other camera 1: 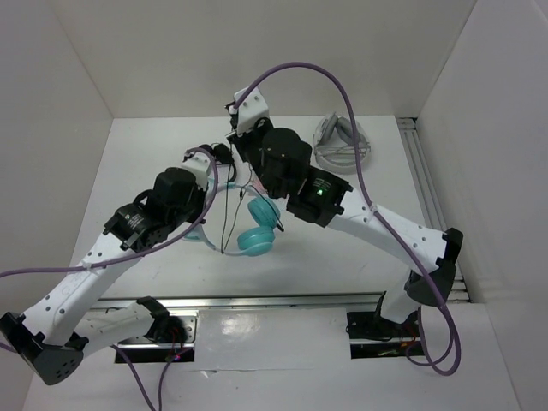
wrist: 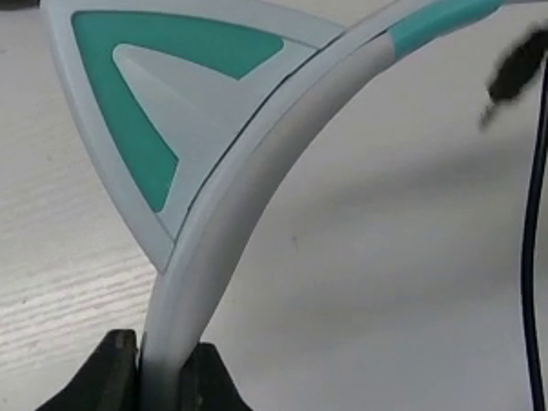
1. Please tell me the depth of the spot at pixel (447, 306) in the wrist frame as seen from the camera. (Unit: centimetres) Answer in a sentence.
I'd estimate 38.0 cm.
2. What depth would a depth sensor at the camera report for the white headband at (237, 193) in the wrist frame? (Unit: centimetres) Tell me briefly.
Approximately 12.6 cm.
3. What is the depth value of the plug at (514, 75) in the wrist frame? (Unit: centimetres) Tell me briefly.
Approximately 39.7 cm.
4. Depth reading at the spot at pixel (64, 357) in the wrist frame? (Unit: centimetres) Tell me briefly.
Around 36.5 cm.
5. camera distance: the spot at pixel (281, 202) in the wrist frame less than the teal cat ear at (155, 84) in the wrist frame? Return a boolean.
False
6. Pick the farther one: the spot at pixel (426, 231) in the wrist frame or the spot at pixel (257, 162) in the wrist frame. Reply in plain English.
The spot at pixel (426, 231) in the wrist frame, I'd say.
